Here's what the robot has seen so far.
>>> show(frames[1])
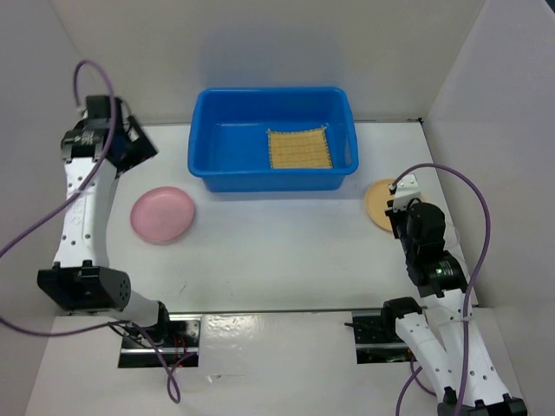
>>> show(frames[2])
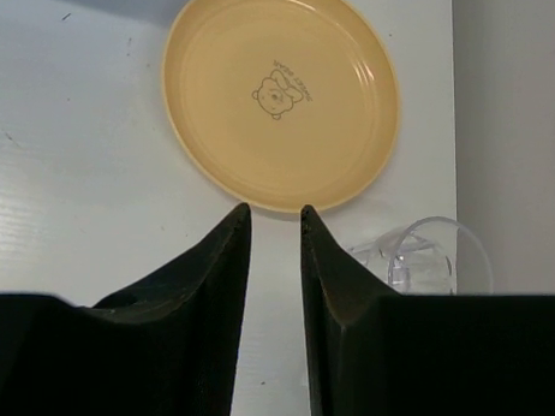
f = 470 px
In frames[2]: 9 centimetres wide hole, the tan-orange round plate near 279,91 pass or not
no
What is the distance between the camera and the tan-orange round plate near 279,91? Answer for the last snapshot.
about 38.4 centimetres
